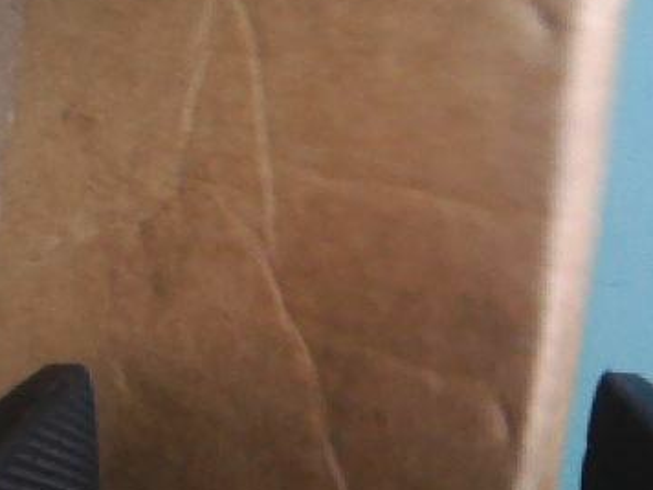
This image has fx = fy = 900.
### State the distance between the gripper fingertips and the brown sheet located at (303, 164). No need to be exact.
0.04 meters.

